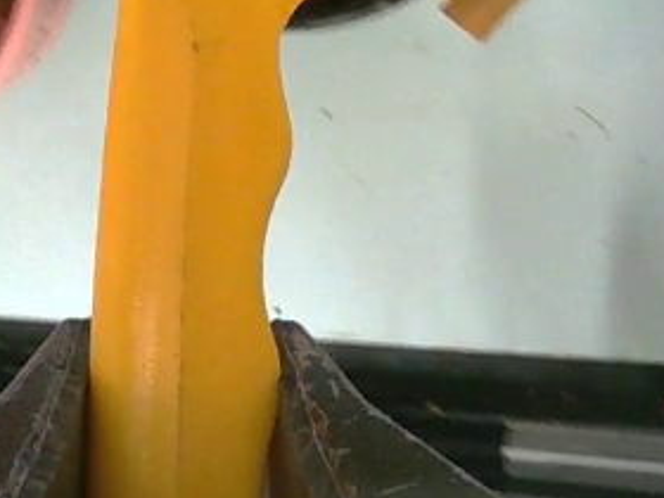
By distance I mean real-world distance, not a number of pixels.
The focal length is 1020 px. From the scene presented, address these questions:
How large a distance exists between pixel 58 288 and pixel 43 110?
69 mm

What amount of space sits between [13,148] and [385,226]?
0.140 metres

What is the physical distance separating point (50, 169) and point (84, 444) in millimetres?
272

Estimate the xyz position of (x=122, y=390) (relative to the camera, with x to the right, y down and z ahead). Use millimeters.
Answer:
(-23, 15, 109)

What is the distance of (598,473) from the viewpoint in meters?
0.363

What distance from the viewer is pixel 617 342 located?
348 millimetres

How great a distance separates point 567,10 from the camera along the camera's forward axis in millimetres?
318

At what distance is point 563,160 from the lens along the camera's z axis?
0.333 m

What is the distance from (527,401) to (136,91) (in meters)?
0.274

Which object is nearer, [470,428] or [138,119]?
[138,119]

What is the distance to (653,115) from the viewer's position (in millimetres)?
323

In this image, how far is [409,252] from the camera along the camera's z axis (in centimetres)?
35.1

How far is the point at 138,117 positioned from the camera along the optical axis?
0.390ft

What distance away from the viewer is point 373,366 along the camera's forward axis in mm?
372

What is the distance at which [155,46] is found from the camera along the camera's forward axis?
122 millimetres

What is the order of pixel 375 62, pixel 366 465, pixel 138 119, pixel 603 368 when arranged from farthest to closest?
1. pixel 603 368
2. pixel 375 62
3. pixel 138 119
4. pixel 366 465

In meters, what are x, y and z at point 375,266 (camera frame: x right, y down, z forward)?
(0.013, 0.006, 0.355)

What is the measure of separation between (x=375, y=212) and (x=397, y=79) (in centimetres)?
4.5

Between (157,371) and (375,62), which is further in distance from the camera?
(375,62)

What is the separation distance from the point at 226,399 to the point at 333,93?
0.239m

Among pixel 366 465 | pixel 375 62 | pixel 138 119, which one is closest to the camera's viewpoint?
pixel 366 465

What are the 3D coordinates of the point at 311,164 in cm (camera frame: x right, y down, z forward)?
(-0.8, -2.9, 34.8)

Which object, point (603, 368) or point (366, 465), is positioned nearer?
point (366, 465)
